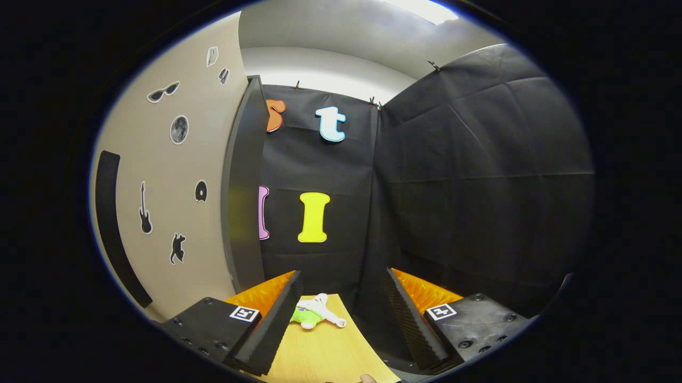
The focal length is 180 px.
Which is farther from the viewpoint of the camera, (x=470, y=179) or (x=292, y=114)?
(x=292, y=114)

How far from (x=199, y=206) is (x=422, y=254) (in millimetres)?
789

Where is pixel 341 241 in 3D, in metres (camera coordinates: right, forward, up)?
(0.003, 0.980, -0.311)

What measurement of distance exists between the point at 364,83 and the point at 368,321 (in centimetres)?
220.2

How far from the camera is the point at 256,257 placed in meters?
0.564

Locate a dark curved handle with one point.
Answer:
[113, 229]

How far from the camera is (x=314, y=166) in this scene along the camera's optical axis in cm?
92.0

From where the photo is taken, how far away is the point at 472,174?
0.477m

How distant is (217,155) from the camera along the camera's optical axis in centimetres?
28.8

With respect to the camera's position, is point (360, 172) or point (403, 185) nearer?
point (403, 185)

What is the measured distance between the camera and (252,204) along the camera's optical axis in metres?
0.546

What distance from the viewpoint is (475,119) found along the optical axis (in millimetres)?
441

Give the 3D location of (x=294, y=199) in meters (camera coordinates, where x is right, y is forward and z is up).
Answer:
(-0.249, 0.886, -0.024)

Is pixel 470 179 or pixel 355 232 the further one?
pixel 355 232

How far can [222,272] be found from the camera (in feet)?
0.962

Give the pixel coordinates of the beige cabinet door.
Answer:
(160, 175)

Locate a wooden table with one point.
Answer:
(325, 351)

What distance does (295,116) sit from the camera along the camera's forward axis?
875mm

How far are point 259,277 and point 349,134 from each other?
99.2 cm

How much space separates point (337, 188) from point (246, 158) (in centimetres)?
58.7
